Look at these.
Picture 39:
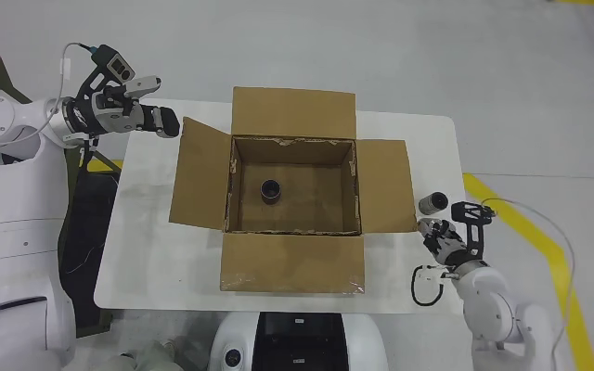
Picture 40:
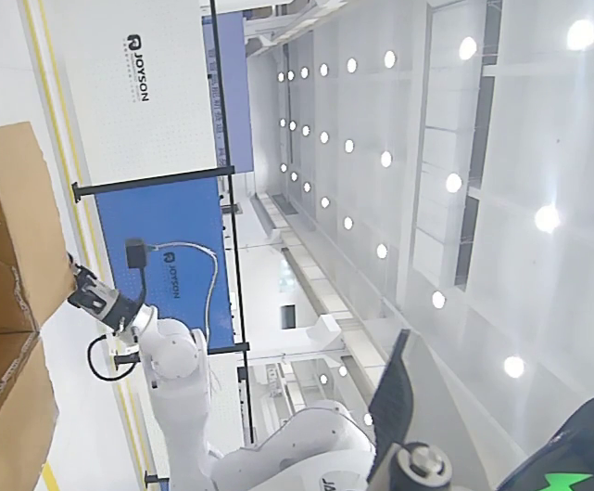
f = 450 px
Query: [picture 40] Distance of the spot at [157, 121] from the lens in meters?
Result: 2.90
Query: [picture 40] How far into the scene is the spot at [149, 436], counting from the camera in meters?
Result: 3.61
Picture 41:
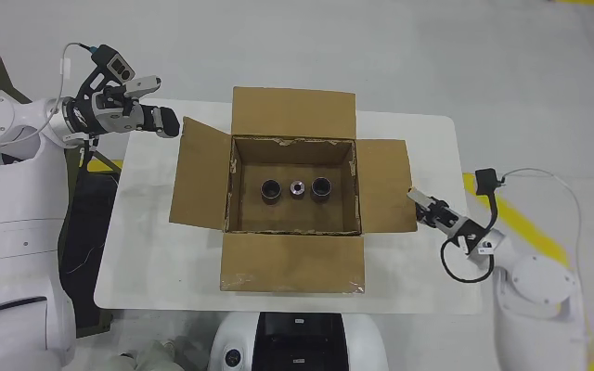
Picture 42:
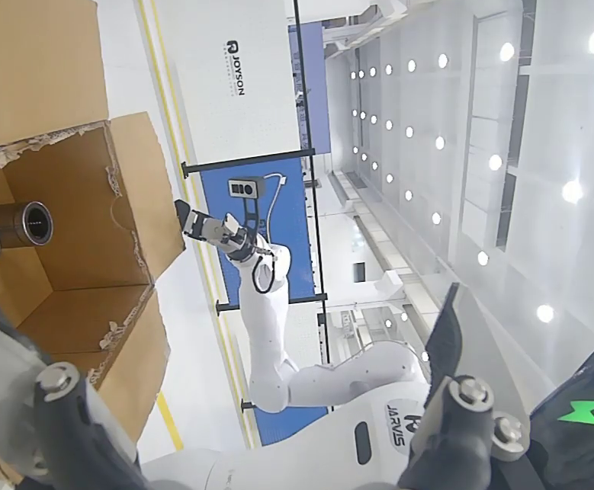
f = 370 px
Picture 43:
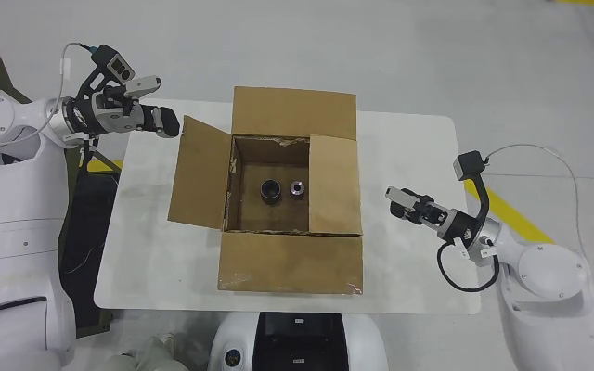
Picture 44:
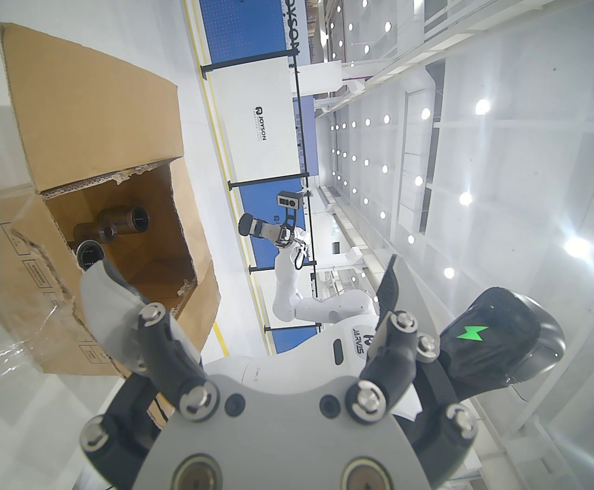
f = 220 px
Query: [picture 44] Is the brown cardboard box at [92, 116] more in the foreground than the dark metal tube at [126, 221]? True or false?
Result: true
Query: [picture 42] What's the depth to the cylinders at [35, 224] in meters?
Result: 0.40
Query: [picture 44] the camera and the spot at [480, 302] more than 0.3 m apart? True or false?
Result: true
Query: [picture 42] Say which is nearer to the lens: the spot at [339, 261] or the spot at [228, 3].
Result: spot at [228, 3]
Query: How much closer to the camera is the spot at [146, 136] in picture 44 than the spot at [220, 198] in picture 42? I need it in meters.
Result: 2.93
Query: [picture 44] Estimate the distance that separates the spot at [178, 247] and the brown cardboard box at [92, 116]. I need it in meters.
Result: 0.35
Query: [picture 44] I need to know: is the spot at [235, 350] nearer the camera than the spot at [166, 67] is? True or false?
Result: false
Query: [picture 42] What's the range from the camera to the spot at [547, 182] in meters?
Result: 5.21
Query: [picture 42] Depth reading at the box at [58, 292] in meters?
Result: 0.51
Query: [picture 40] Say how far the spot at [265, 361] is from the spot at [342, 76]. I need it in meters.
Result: 5.08
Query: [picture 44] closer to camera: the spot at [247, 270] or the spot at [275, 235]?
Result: spot at [275, 235]
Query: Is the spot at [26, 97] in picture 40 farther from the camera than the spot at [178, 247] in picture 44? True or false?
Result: true
